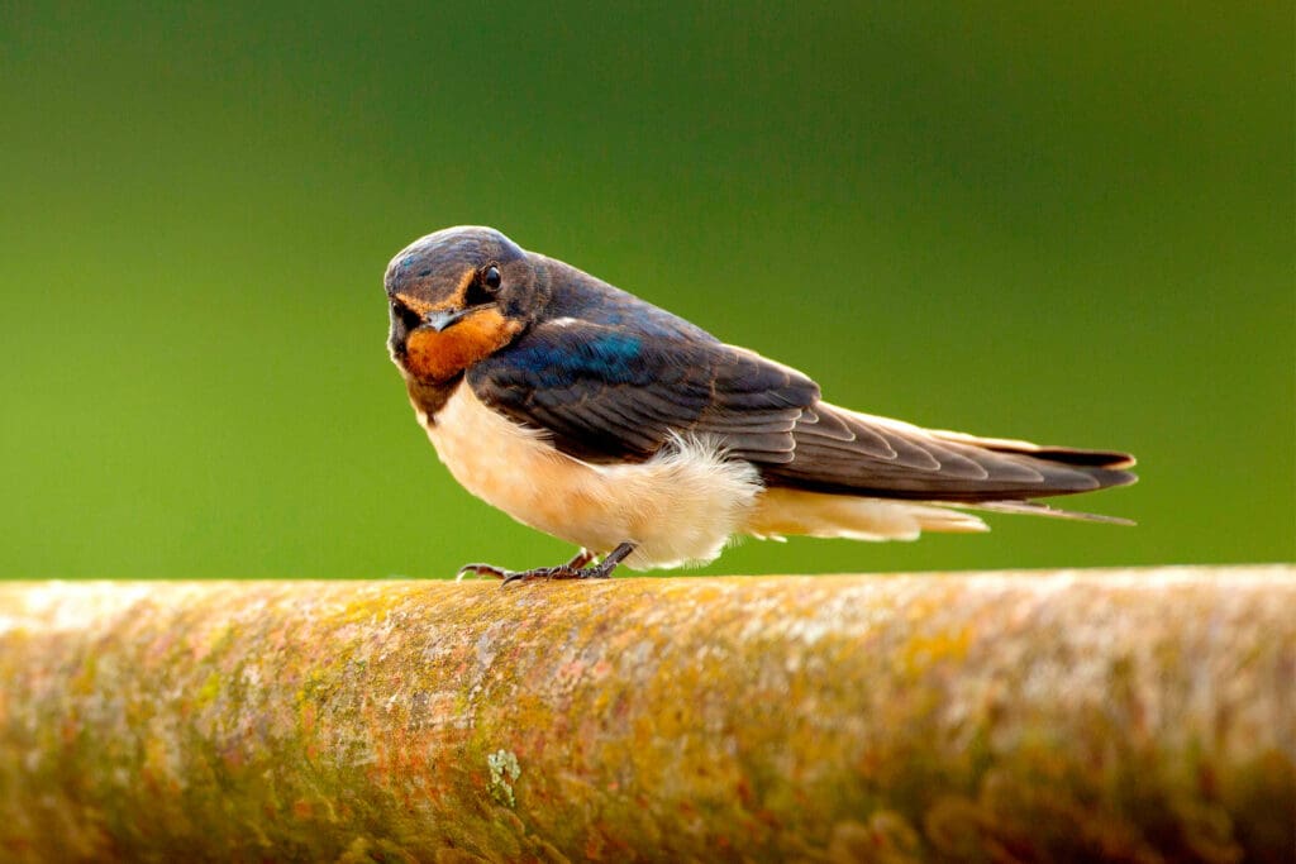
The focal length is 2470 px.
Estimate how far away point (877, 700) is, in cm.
28.7
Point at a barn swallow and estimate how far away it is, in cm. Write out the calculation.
Position in the image: (668, 424)
Edges: (389, 345), (1104, 518)
Apparent size = sqrt((1104 - 389)^2 + (518 - 345)^2) = 736 px
True size: about 13.6 cm
Distance = focal length * true size / apparent size = 2470 * 13.6 / 736 = 45.6 cm
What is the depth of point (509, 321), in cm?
46.5
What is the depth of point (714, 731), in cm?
30.2
